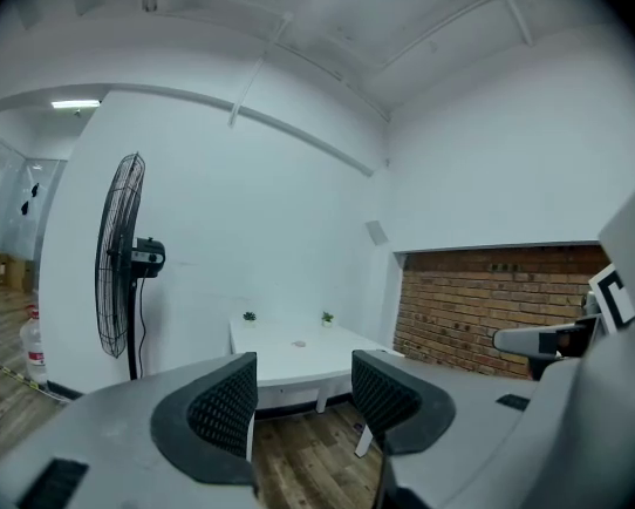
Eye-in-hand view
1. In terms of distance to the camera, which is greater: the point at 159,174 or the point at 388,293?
The point at 388,293.
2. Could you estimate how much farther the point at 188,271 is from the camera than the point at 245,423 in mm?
723 mm.
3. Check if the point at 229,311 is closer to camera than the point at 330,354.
No.
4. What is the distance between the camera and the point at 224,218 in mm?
904 mm.
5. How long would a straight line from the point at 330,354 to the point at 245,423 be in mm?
721 mm.
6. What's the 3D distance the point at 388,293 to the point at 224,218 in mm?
1293 mm.
